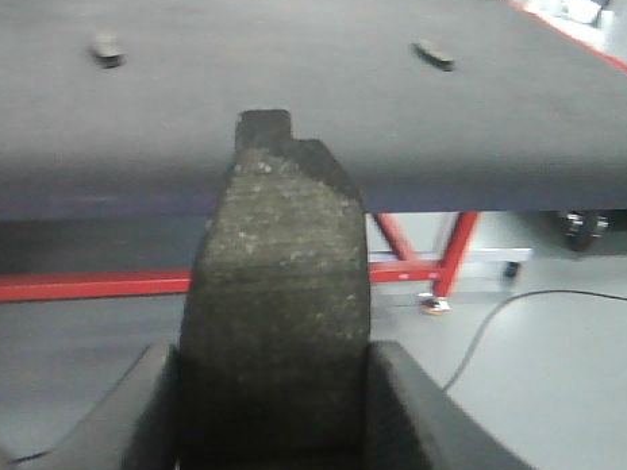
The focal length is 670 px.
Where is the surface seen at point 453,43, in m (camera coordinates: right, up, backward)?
(0.241, 0.331, -1.166)

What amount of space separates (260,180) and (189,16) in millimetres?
1034

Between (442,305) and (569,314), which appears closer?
(442,305)

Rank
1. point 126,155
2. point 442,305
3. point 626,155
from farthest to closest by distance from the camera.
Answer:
point 442,305 > point 626,155 > point 126,155

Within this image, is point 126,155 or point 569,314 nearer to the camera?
point 126,155

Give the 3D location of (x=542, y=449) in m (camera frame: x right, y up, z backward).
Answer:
(0.535, -0.503, -1.620)

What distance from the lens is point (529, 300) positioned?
2091 mm

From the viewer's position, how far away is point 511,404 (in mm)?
1723

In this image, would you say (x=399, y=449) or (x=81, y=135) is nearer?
(x=399, y=449)

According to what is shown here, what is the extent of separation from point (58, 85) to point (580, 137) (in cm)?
67.6

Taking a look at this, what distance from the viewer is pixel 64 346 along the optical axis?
161.4cm

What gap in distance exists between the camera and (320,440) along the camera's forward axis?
11.7cm

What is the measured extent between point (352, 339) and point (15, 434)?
1.474 m

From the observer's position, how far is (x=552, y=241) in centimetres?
237.3

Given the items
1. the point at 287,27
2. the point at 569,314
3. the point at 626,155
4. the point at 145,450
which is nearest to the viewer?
the point at 145,450

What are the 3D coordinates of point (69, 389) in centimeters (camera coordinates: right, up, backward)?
(-55.9, -35.5, -151.0)

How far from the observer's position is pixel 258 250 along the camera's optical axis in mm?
119

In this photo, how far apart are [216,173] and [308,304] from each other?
1.875 ft

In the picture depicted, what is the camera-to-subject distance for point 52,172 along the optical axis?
0.677 metres

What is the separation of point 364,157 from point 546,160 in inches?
9.54

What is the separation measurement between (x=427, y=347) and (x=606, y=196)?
1.018 metres

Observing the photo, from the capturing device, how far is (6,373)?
1.513 meters

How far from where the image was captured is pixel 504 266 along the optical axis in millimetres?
2154
